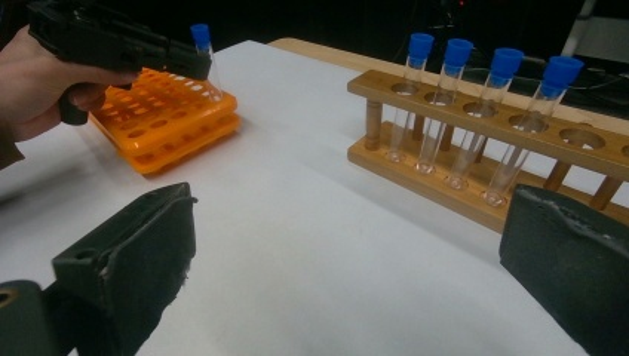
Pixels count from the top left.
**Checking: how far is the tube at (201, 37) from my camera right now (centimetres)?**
I'd estimate 31.1 centimetres.

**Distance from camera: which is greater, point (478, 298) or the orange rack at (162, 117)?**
That would be the orange rack at (162, 117).

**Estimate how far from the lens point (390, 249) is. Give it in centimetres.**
Point (390, 249) sits about 24.5 centimetres away.

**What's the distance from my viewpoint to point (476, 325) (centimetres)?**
Looks like 19.7 centimetres.

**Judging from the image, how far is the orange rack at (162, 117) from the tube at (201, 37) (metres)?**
That's roughly 0.090 metres.

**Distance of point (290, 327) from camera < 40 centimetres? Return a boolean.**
True

